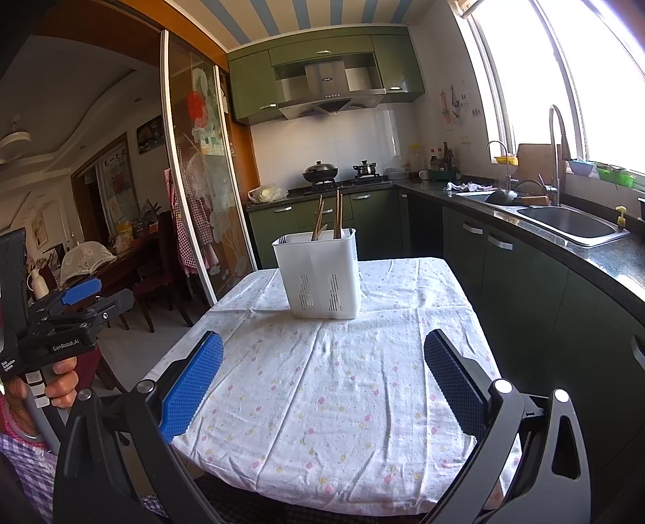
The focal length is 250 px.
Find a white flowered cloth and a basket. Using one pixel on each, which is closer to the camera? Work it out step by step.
White flowered cloth: at (332, 415), depth ≈ 26.7 cm
Basket: at (319, 271), depth ≈ 43.1 cm
Depths: 26.7 < 43.1
Answer: white flowered cloth
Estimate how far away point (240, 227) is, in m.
1.973
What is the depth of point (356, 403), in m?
0.280
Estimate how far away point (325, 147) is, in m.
2.330
